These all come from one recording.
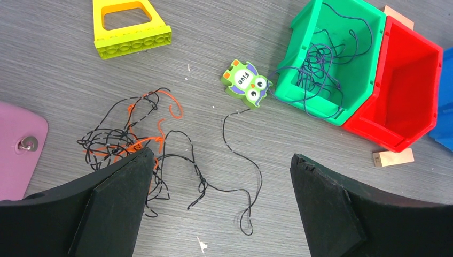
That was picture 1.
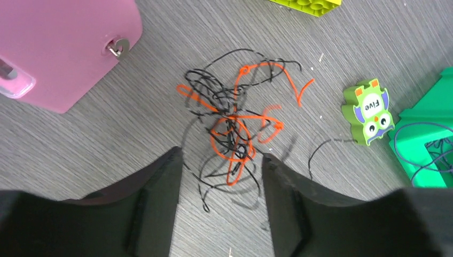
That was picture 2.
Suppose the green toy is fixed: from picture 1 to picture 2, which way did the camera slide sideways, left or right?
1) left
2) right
1)
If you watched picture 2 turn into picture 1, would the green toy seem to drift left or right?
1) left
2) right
1)
